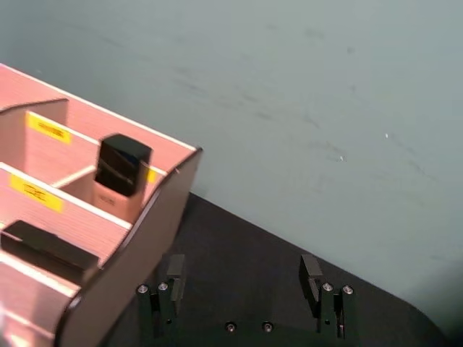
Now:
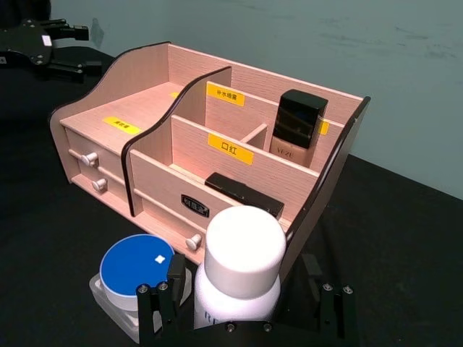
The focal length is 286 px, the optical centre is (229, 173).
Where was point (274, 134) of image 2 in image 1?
[96, 179]
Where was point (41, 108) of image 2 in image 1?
out of view
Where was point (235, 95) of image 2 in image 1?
[60, 131]
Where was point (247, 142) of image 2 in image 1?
[61, 187]
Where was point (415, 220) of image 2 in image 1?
[249, 264]
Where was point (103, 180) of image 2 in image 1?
out of view
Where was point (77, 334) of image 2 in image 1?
out of view
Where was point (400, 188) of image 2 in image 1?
[241, 232]
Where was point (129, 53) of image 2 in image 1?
out of view
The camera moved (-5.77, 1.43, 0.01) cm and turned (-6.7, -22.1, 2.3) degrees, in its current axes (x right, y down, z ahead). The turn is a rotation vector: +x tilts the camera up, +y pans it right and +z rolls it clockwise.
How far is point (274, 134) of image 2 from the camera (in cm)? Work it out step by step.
In image 1: (96, 179)
Lens distortion: small
With the camera's turn undone = (96, 179) rotated by (6.7, 22.1, -2.3) degrees = (214, 149)
Disparity in x = 214 − 274 = -60 px
Pixels from centre = 214 − 229 = -15 px
Depth = (focal length × move right − pixels from centre × move ahead) ÷ disparity = (286 × (-5.77) − (-15) × 0.01) ÷ (-60) = (-1650.22 − (-0.15)) ÷ (-60) = -1650.07 ÷ (-60) = 27.5 cm
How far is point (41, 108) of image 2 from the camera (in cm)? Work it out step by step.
In image 1: out of view, so can't triangulate
Depth by eye ≈ 49.8 cm
